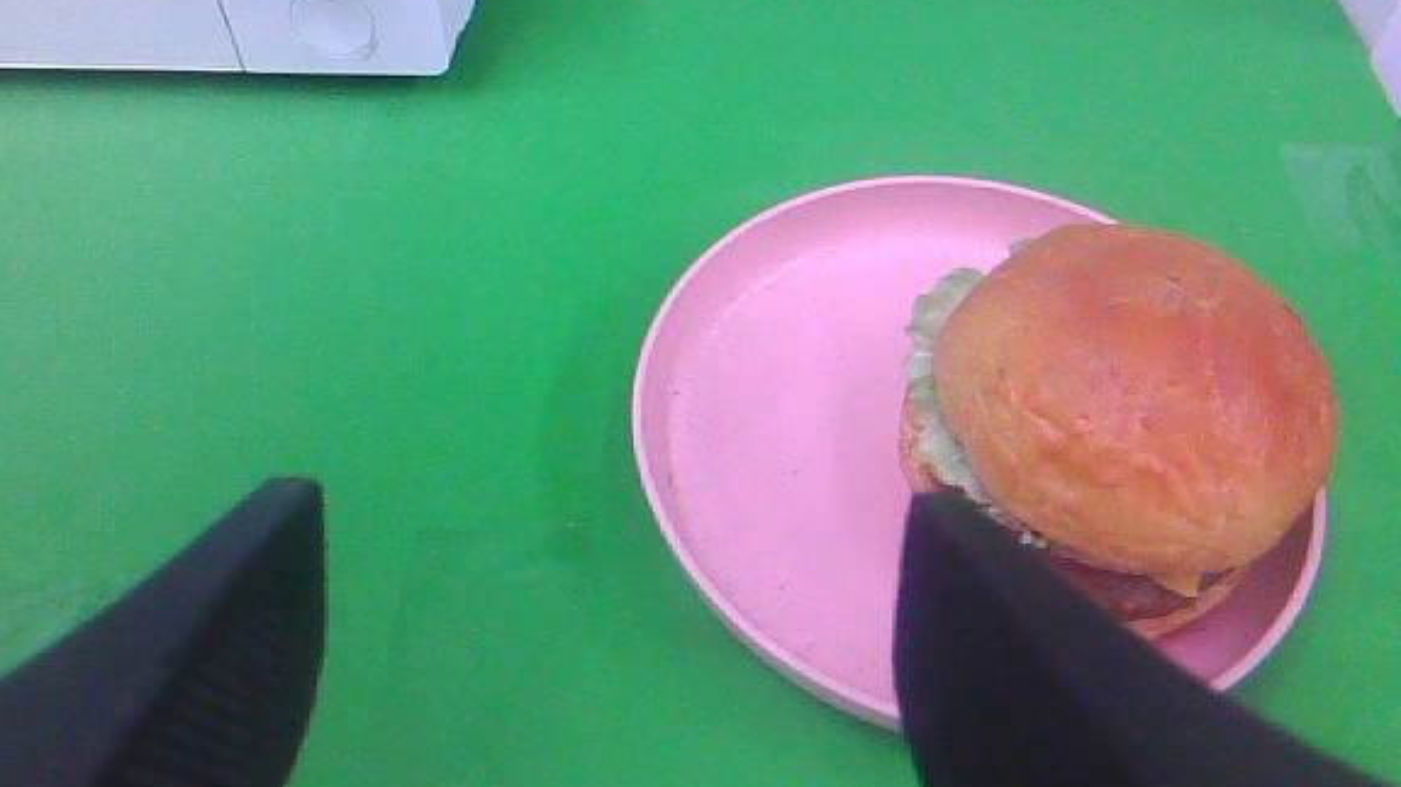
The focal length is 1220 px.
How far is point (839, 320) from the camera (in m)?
0.44
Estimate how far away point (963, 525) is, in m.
0.11
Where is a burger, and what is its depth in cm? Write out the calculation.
Location: (1122, 408)
Opposite edges: (939, 285), (1298, 519)
Apparent size = √((1298 − 939)² + (519 − 285)²) = 429 px
True size ≈ 11.5 cm
Depth = focal length × true size / apparent size = 1220 × 11.5 / 429 = 32.7 cm
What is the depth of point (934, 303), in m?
0.38
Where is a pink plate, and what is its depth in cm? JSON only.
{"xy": [780, 432], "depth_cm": 40.9}
